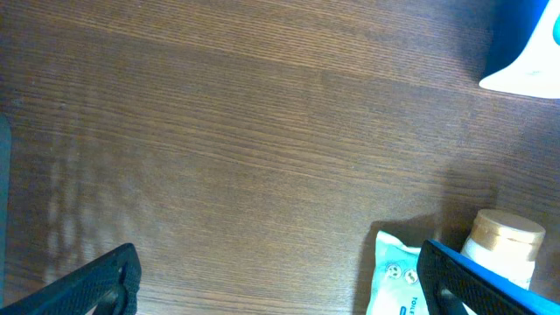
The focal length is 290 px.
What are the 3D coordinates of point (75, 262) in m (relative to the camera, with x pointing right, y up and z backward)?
(-0.217, -0.110, -0.297)

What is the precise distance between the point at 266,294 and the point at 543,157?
0.314 meters

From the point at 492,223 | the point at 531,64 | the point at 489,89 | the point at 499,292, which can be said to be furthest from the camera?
the point at 489,89

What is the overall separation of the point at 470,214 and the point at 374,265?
110mm

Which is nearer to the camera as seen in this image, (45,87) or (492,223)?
(492,223)

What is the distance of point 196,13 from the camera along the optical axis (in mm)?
272

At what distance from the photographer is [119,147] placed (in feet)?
0.936

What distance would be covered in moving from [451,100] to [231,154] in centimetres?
22.3

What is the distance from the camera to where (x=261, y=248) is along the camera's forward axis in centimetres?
29.4

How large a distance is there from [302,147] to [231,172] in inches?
2.97

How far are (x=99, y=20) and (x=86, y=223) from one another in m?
0.205

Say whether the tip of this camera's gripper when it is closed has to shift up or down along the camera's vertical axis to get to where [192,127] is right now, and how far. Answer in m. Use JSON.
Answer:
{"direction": "up", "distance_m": 0.065}

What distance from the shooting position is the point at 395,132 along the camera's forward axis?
11.05 inches

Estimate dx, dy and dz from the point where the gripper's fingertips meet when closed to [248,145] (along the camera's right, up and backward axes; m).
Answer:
(-0.032, 0.046, -0.189)

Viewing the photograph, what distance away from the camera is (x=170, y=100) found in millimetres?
280

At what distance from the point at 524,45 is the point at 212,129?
0.883 feet

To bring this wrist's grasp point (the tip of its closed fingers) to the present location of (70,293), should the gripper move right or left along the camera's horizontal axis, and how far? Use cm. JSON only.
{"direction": "left", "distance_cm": 4.9}

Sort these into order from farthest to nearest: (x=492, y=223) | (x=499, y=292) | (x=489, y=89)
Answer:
(x=489, y=89), (x=492, y=223), (x=499, y=292)

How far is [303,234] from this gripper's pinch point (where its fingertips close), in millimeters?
203

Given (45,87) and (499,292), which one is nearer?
(499,292)

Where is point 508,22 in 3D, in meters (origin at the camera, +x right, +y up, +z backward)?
(0.206, 0.123, -0.254)

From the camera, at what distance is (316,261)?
11.58 inches

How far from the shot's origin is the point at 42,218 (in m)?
0.293

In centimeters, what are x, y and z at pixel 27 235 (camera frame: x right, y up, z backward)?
(-26.6, -8.1, -29.5)

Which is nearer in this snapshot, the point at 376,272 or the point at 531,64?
the point at 531,64

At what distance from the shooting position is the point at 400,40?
0.272 metres

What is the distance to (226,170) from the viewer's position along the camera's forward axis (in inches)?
11.27
